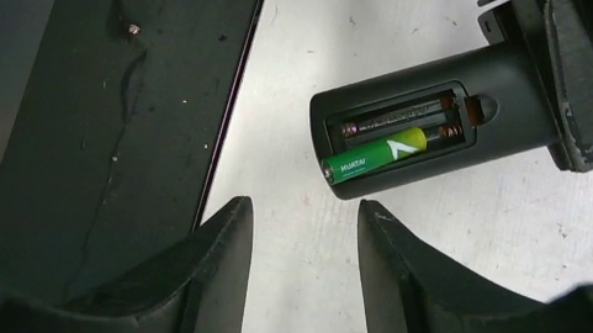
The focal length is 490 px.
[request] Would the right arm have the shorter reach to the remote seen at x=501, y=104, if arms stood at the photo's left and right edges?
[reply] Yes
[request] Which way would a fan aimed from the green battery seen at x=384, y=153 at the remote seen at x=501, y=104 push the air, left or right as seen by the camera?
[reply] Right
